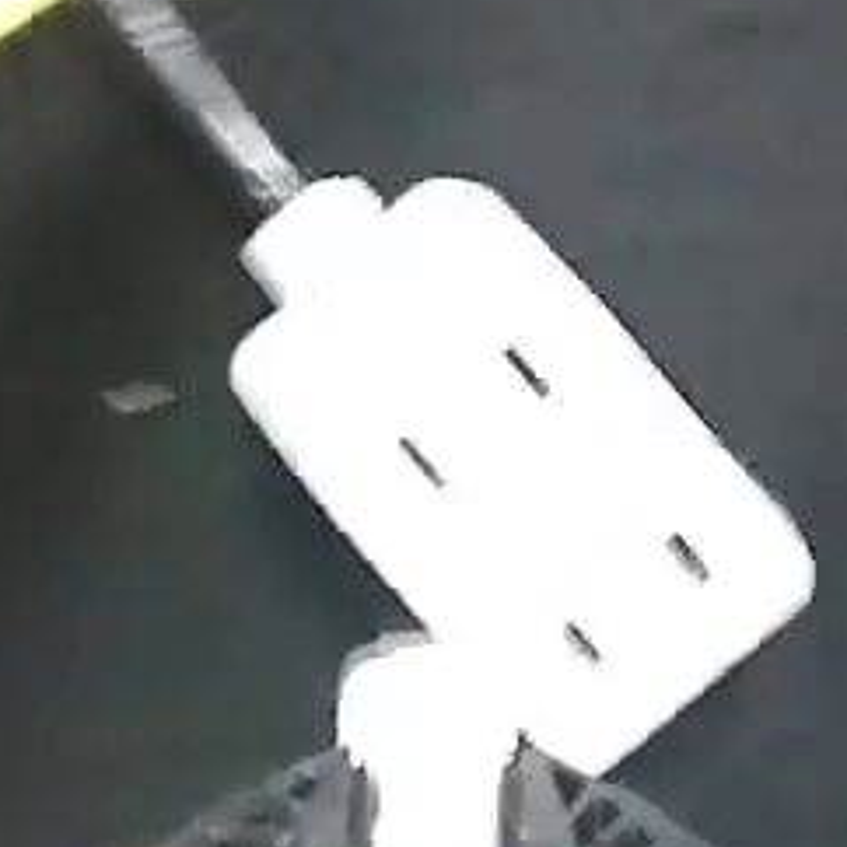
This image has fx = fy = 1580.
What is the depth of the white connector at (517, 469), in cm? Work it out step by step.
True span ≈ 5.7 cm
Edge pixels: (289, 204), (704, 687)
Span in pixels = √((704 − 289)² + (687 − 204)²) = 637 px
Depth = focal length × true span / span in pixels = 1580 × 5.7 / 637 = 14.1 cm
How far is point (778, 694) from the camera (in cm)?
15.5
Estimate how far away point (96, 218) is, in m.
0.147
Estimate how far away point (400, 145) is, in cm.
14.7
